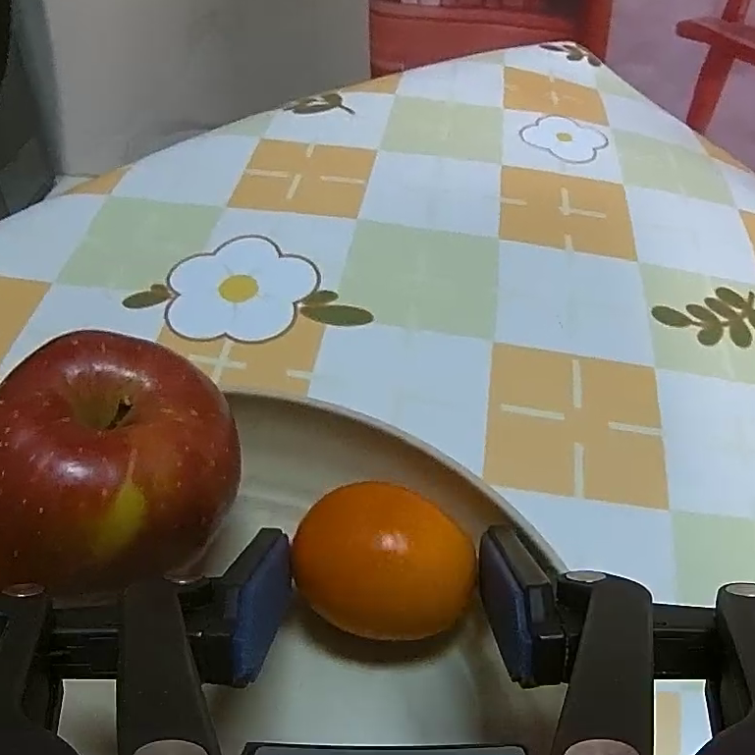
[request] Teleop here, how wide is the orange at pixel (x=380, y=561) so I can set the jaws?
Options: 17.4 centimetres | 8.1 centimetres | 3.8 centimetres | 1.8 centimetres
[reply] 3.8 centimetres
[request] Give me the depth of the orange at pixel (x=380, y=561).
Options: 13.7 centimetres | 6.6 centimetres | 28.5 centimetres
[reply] 13.7 centimetres
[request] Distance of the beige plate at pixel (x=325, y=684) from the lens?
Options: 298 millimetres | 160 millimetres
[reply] 160 millimetres
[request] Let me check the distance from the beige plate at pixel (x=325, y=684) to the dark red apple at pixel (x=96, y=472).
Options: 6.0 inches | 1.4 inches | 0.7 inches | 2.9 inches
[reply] 2.9 inches
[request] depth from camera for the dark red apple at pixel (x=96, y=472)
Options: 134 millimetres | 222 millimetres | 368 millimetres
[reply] 134 millimetres
